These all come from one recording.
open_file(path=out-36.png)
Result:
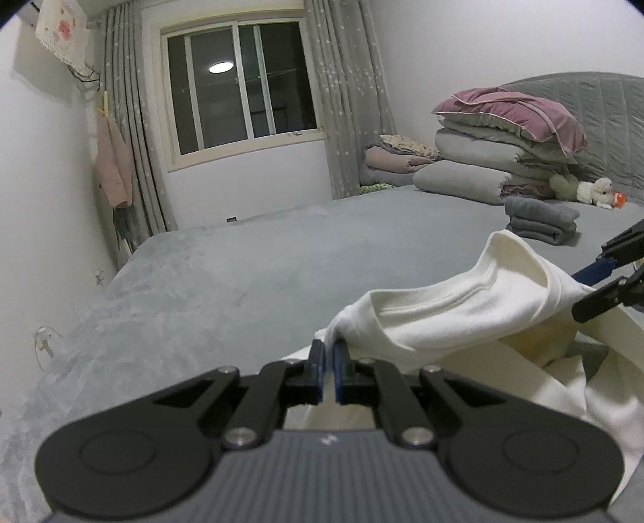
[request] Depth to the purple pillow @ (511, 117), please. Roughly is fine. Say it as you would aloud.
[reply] ninety centimetres
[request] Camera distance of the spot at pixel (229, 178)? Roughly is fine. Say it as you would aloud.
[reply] two hundred thirty-five centimetres
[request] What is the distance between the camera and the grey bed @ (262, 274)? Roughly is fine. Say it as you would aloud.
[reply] sixty-six centimetres
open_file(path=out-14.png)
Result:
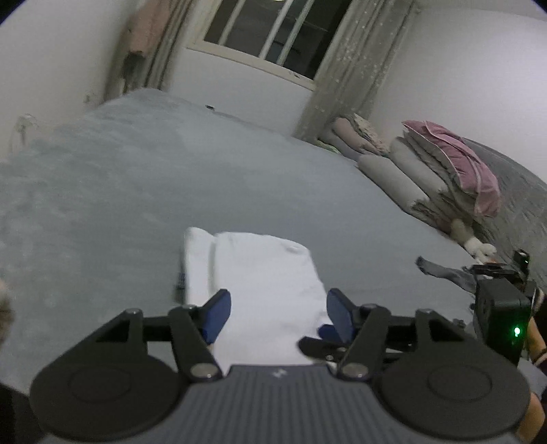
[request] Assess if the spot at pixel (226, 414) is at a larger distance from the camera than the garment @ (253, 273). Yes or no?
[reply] no
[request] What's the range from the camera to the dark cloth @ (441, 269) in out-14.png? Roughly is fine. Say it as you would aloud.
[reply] sixty-five centimetres
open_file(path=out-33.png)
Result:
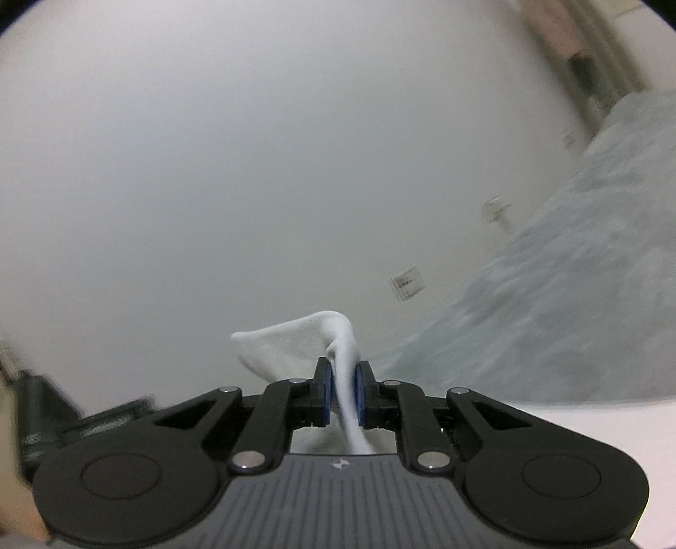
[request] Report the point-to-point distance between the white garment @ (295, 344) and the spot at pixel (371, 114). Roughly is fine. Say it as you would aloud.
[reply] one hundred twelve centimetres
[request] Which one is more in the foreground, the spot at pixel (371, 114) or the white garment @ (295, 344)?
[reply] the white garment @ (295, 344)
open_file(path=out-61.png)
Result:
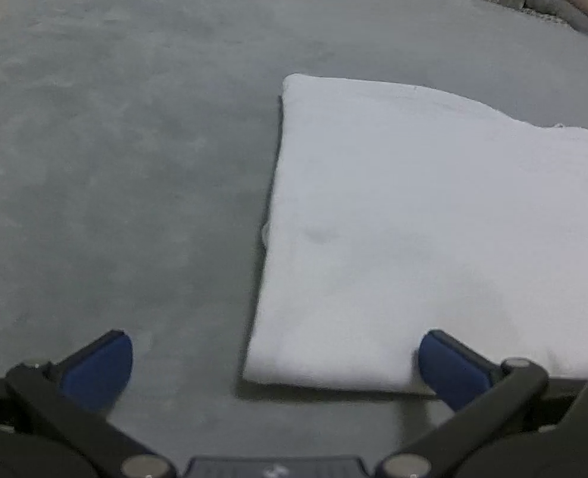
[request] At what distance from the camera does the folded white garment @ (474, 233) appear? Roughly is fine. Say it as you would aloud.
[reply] twenty-one centimetres
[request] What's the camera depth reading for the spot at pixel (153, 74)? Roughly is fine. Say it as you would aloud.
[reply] thirty-two centimetres
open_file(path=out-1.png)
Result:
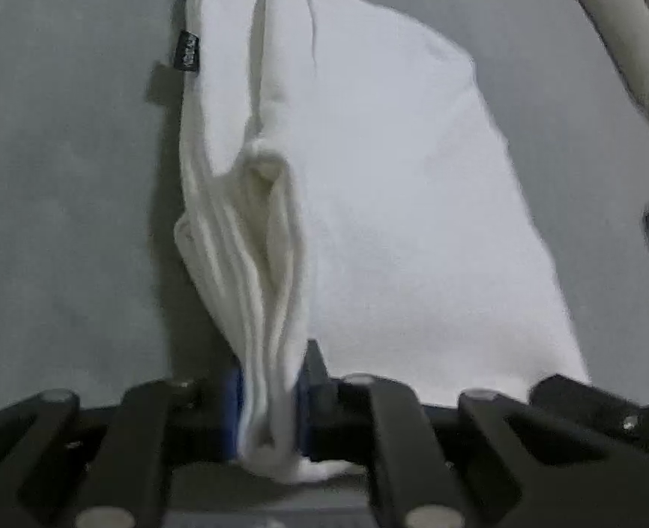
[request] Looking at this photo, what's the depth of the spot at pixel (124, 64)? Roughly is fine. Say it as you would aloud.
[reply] twenty centimetres
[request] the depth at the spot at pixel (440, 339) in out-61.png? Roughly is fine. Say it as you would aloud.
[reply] thirteen centimetres
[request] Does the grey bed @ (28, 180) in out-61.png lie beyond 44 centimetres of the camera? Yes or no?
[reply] no
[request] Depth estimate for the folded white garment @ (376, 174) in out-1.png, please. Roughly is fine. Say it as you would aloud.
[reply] twenty-two centimetres
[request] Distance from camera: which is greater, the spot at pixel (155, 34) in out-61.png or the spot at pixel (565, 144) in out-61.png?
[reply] the spot at pixel (155, 34) in out-61.png
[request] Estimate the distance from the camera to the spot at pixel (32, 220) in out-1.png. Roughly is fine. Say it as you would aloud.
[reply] fifteen centimetres
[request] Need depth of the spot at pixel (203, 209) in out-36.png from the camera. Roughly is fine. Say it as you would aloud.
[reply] two hundred thirty-three centimetres
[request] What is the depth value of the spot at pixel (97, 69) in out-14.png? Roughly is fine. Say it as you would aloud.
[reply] one hundred thirty-seven centimetres
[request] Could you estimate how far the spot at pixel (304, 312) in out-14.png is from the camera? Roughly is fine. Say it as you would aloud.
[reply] twenty-seven centimetres
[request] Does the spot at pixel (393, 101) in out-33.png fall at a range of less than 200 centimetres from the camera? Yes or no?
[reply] yes
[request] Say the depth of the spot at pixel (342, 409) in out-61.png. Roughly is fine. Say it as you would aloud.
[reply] fourteen centimetres
